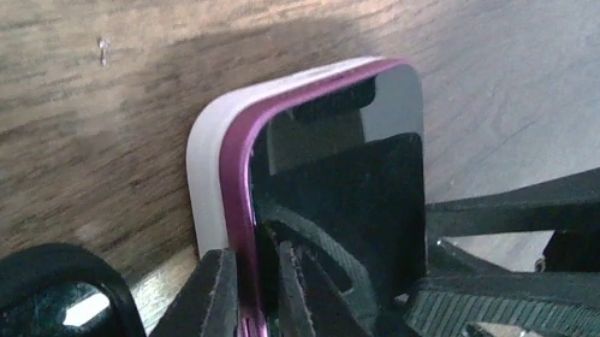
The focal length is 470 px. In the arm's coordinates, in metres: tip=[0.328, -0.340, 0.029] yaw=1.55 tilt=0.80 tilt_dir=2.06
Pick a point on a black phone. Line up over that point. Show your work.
Black phone: pixel (46, 318)
Going straight down, the gripper lands at: (257, 277)
Gap right in the image: about -0.038 m
Gap up in the image: about 0.002 m
Image right, in the arm's axes = (cos(yaw), sin(yaw)) = (cos(1.55), sin(1.55)) = (0.021, 1.000)
Image up, in the arm's axes = (-sin(yaw), cos(yaw)) = (-1.000, 0.021)
Move = gap right * image right + gap up * image up = -0.038 * (0.021, 1.000) + 0.002 * (-1.000, 0.021) = (-0.003, -0.038) m
Goal = tip + move = (0.328, -0.340) + (-0.003, -0.038) = (0.325, -0.378) m
Length of the move = sqrt((-0.003)^2 + (-0.038)^2) = 0.038 m
Lined up before moving (within 0.02 m)? 0.038 >= 0.02, so no
